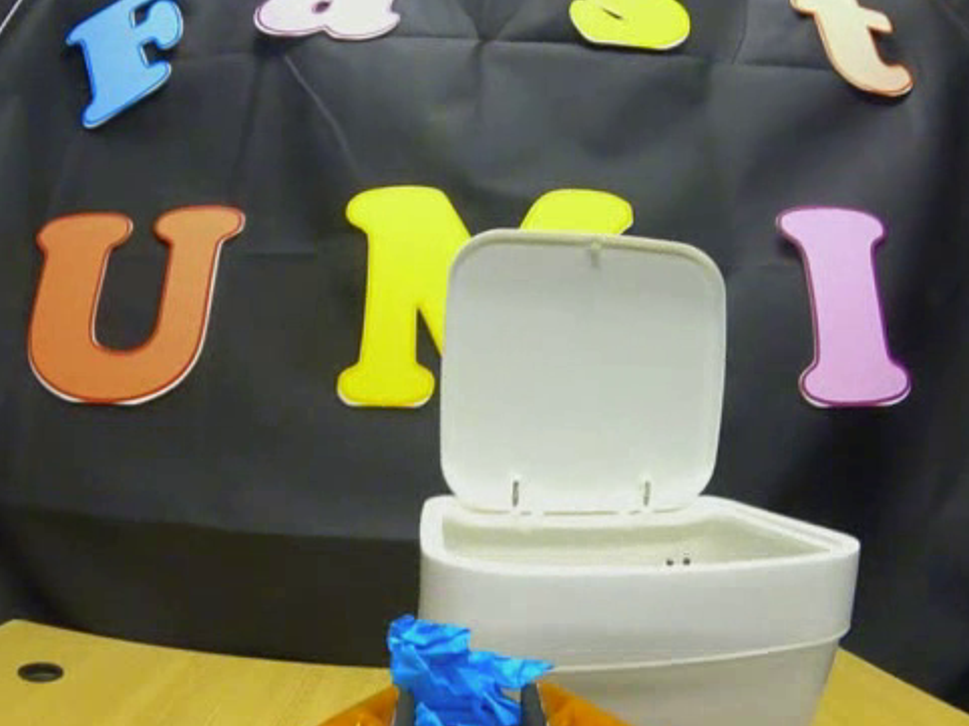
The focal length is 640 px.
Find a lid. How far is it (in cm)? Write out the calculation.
Position in the image: (582, 312)
Edge pixels: (442, 366), (723, 382)
Size in pixels = sqrt((723 - 442)^2 + (382 - 366)^2) = 281 px
Actual size: about 17.7 cm
Distance from the camera = focal length * actual size / size in pixels = 640 * 17.7 / 281 = 40.3 cm
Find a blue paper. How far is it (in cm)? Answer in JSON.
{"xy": [465, 684], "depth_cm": 14.2}
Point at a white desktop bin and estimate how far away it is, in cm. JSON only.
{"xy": [608, 574], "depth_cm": 20.3}
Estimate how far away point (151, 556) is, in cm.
65.8
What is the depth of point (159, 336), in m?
0.69
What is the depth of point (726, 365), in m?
0.67
